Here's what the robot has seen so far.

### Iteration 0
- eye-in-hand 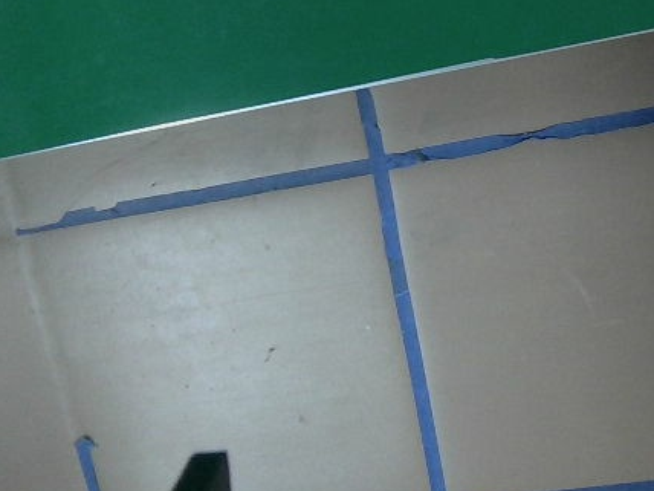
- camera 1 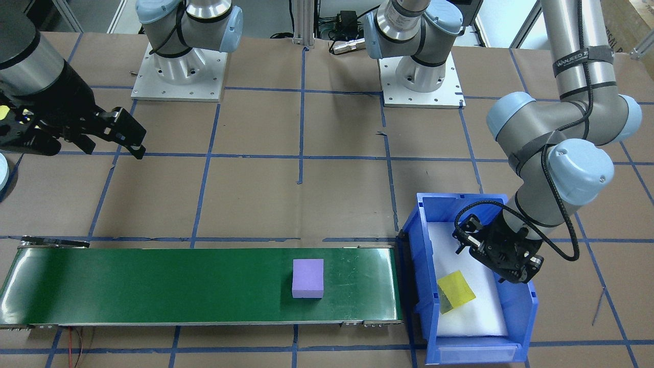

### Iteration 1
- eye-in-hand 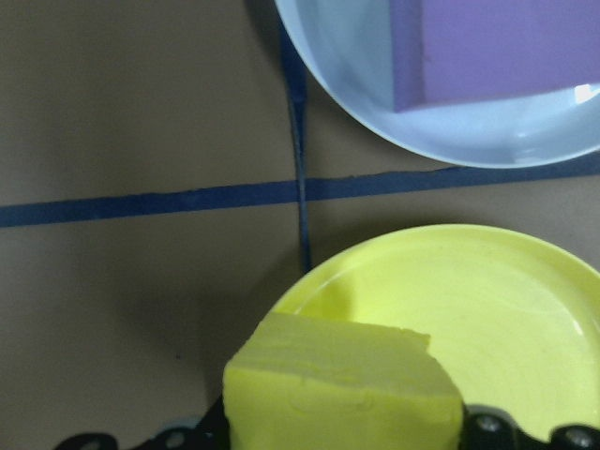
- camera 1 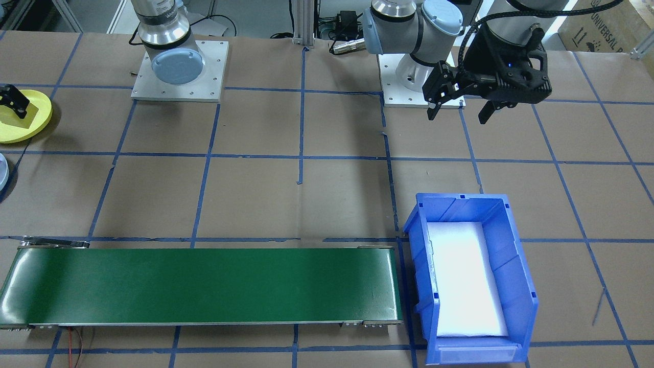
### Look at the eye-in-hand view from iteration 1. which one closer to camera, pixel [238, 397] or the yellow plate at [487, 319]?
pixel [238, 397]

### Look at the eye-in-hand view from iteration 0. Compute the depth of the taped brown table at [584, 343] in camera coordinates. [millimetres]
442mm

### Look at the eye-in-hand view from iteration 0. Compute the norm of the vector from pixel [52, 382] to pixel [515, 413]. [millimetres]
323mm

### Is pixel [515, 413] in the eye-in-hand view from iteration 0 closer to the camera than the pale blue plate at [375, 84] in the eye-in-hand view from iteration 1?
no

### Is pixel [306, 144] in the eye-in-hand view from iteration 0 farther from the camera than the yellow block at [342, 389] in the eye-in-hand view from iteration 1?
yes

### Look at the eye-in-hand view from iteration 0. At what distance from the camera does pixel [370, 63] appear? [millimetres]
353mm

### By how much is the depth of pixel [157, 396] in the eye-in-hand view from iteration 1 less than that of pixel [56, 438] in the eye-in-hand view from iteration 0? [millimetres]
310mm

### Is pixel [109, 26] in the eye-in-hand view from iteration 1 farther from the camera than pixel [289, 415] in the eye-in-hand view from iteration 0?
no

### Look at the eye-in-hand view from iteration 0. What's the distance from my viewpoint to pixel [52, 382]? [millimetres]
525mm

